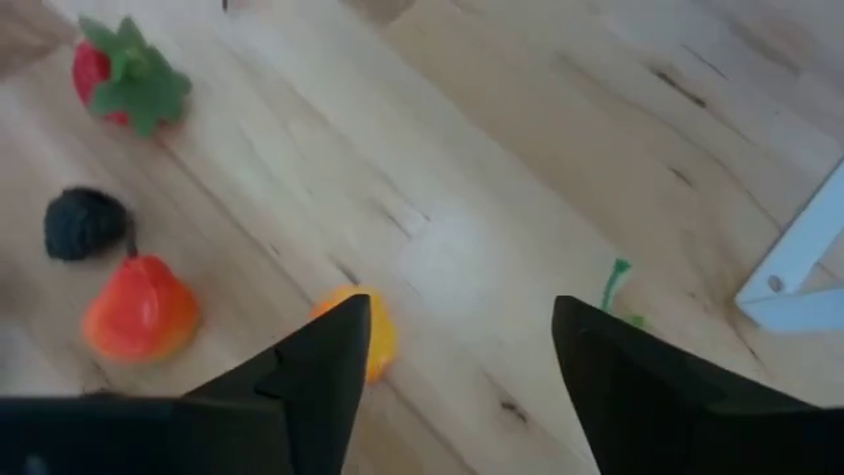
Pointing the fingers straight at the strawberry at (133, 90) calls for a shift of 11.3 centimeters to the left and 5.2 centimeters up.
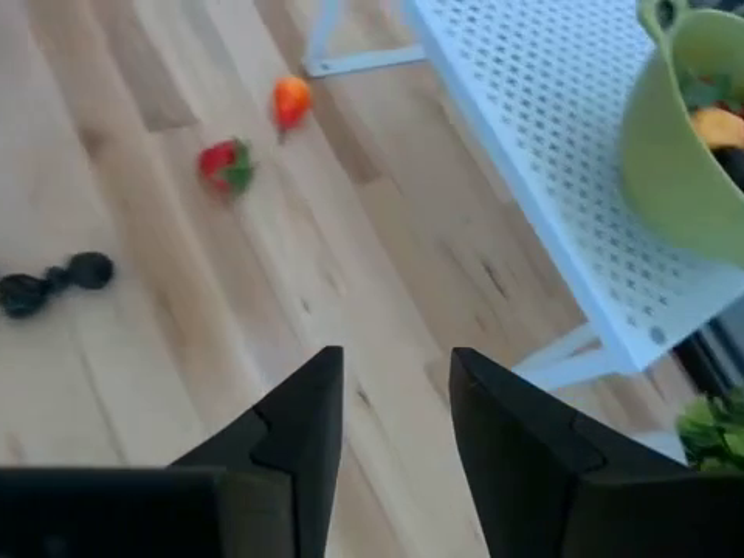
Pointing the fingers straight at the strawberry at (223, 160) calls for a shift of 9.6 centimeters to the left and 1.3 centimeters up.
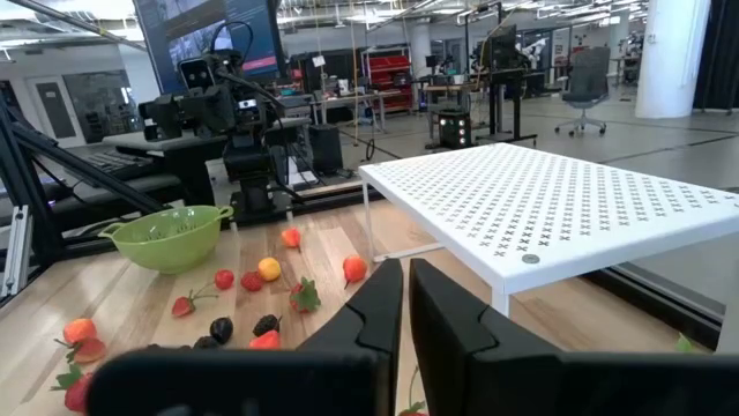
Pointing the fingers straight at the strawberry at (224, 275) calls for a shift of 20.5 centimeters to the left and 20.1 centimeters down.
